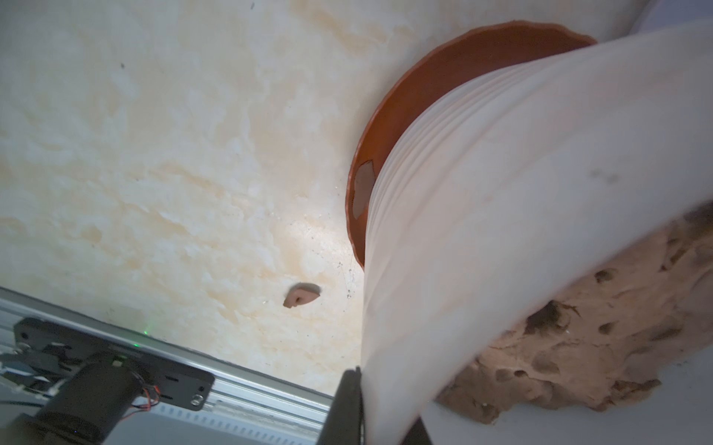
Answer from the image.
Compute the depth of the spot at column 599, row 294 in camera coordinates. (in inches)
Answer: I'd say 4.2 in.
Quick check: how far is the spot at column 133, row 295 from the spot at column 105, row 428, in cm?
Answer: Estimated: 13.7 cm.
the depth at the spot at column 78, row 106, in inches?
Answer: It's roughly 6.8 in from the lens.
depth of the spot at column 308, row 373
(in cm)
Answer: About 31.7 cm.
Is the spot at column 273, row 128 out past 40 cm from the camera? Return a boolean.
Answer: false
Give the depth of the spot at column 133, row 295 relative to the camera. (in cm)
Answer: That's 25.6 cm.
